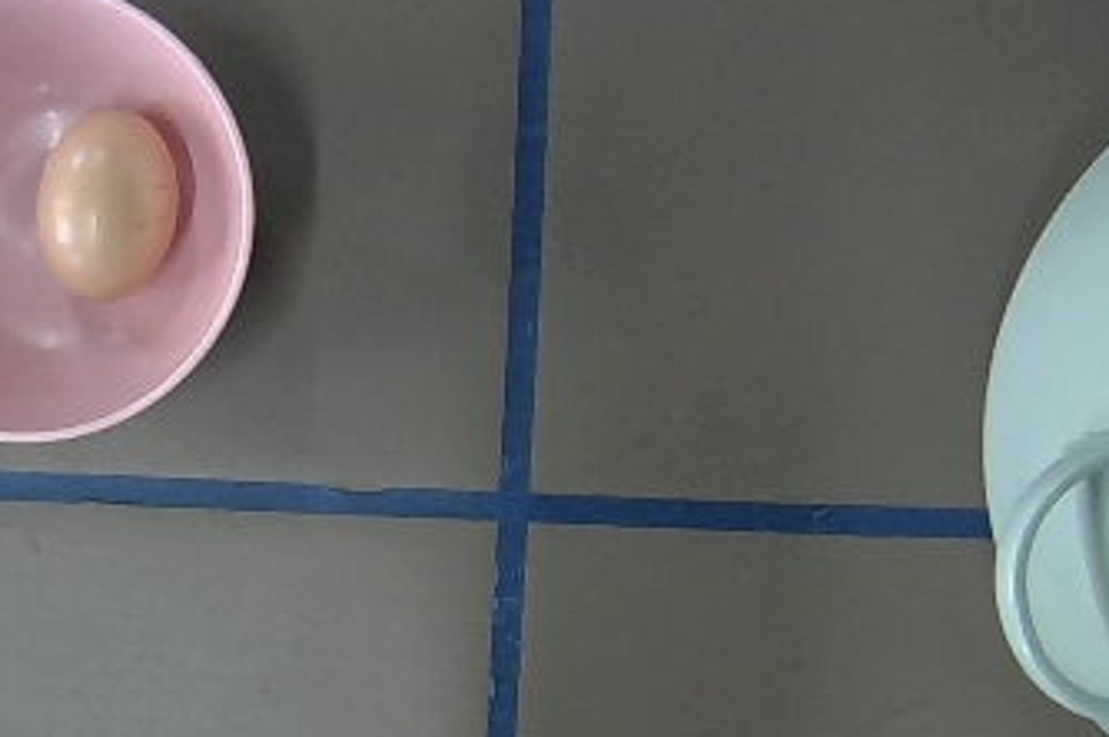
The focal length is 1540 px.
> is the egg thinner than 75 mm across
Yep.
